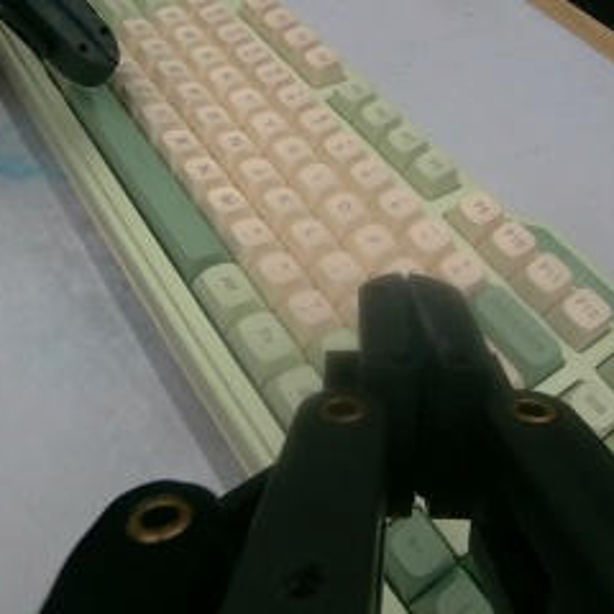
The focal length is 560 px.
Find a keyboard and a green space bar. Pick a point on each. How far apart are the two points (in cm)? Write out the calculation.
Keyboard: pixel (267, 188), depth ≈ 21.8 cm
Green space bar: pixel (177, 223), depth ≈ 19.9 cm
Gap across the image ≈ 3.3 cm
Depth gap = 21.8 - 19.9 = 1.9 cm
Total distance = √(gap across the image² + depth gap²) = √(3.3² + 1.9²) = 3.8 cm
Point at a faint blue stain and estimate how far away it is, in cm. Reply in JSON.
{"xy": [11, 159], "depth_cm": 23.9}
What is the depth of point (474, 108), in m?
0.341
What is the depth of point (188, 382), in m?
0.192
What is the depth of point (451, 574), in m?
0.145
